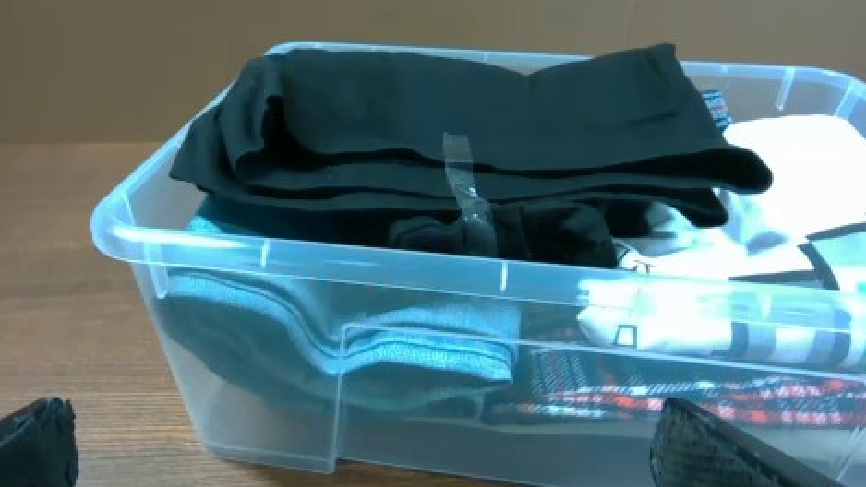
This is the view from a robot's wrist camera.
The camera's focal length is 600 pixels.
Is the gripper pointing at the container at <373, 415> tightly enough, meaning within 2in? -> No
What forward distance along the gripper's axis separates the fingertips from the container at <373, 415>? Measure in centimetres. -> 12.3
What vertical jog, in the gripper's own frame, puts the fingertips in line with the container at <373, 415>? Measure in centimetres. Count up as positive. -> -11.8
